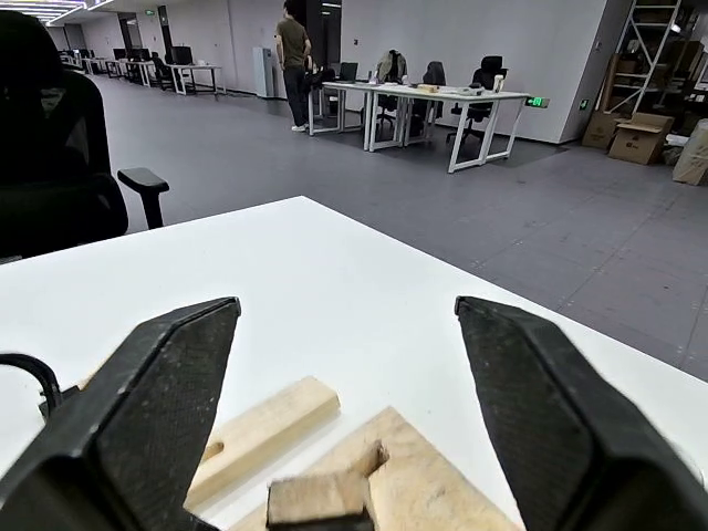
Operator: What's the depth to the point at (351, 291)?
Robot: 45.6 cm
Operator: whats closer to the camera the point at (202, 257) or the point at (676, 321)
Robot: the point at (202, 257)
Operator: camera to the point at (358, 456) distance pls
Robot: 23.3 cm
Operator: hey which is further back, the point at (285, 282) or the point at (342, 401)
Robot: the point at (285, 282)
Operator: Range to the point at (585, 367)?
Robot: 6.1 cm
Operator: What's the straight distance from the point at (202, 257) over to the point at (342, 401)?
Robot: 34.5 cm
